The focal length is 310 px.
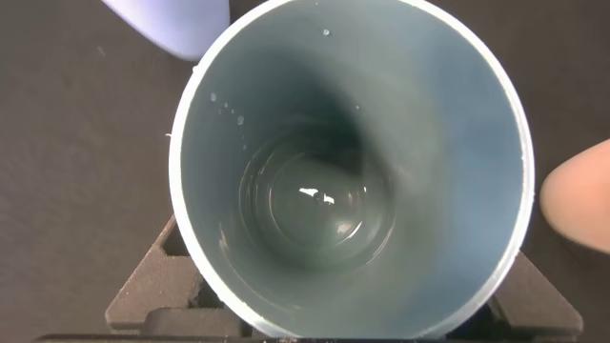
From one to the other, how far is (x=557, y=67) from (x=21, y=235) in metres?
0.40

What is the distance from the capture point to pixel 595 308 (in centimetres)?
19.3

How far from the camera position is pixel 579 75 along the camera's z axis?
0.22 meters

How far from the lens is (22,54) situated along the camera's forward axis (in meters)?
0.24

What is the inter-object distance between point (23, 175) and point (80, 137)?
0.05 meters

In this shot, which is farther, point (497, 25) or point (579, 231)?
point (497, 25)

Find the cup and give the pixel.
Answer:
[348,171]

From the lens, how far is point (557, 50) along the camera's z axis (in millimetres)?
223

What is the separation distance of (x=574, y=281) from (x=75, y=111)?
0.36 metres

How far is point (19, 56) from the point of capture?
24.3cm

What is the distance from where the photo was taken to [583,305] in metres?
0.19

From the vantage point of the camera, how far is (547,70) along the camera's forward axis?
22.0cm

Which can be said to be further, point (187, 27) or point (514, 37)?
point (514, 37)

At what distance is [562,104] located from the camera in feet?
0.71

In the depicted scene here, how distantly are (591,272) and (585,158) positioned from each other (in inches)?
3.17

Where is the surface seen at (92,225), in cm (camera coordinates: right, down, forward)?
(-14.5, 3.5, 21.2)

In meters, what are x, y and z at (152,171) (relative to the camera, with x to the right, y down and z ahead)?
(-0.106, -0.003, 0.217)

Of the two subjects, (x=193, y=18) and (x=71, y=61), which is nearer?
(x=193, y=18)
